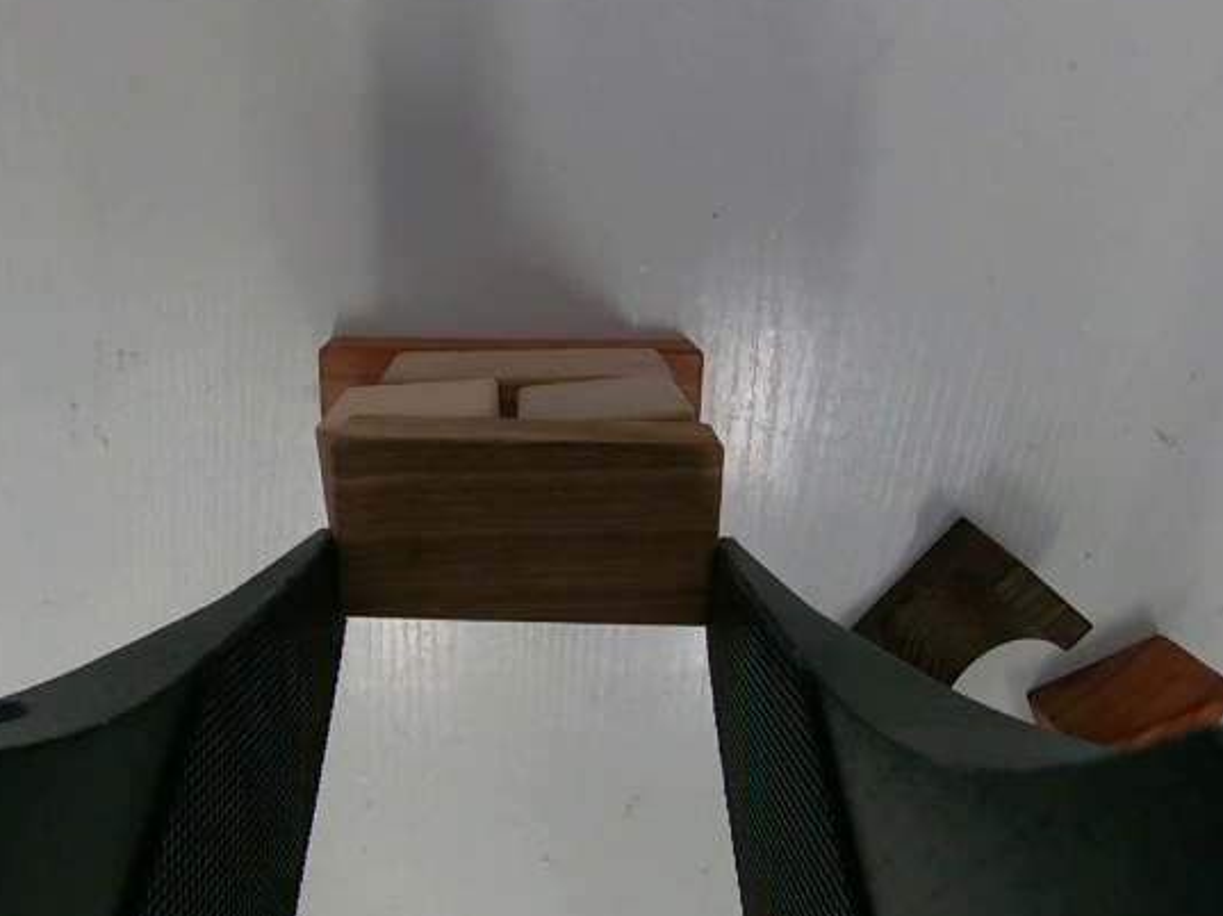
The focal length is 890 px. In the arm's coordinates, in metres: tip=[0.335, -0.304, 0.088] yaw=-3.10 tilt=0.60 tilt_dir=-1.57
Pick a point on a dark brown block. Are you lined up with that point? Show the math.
Dark brown block: pixel (520, 504)
Where the gripper would land if lowered straight down: (528, 551)
Offset right in the picture ≈ -0.001 m
Offset up in the picture ≈ 0.012 m
Picture right, in the arm's axes = (cos(yaw), sin(yaw)) = (cos(-3.10), sin(-3.10)) = (-0.999, -0.042)
Picture up, in the arm's axes = (-sin(yaw), cos(yaw)) = (0.042, -0.999)
Move = offset right * picture right + offset up * picture up = -0.001 * (-0.999, -0.042) + 0.012 * (0.042, -0.999) = (0.002, -0.012) m
Target = tip + move = (0.335, -0.304) + (0.002, -0.012) = (0.337, -0.316) m
Length of the move = sqrt(0.002^2 + (-0.012)^2) = 0.012 m
Lined up (within 0.02 m)? 0.012 < 0.02, so yes
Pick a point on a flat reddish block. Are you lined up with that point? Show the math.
Flat reddish block: pixel (360, 363)
Where the gripper would land if lowered straight down: (528, 551)
Offset right in the picture ≈ -0.040 m
Offset up in the picture ≈ 0.019 m
Picture right, in the arm's axes = (cos(yaw), sin(yaw)) = (cos(-3.10), sin(-3.10)) = (-0.999, -0.042)
Picture up, in the arm's axes = (-sin(yaw), cos(yaw)) = (0.042, -0.999)
Move = offset right * picture right + offset up * picture up = -0.040 * (-0.999, -0.042) + 0.019 * (0.042, -0.999) = (0.041, -0.017) m
Target = tip + move = (0.335, -0.304) + (0.041, -0.017) = (0.376, -0.321) m
Length of the move = sqrt(0.041^2 + (-0.017)^2) = 0.044 m
Lined up (within 0.02 m)? 0.044 >= 0.02, so no
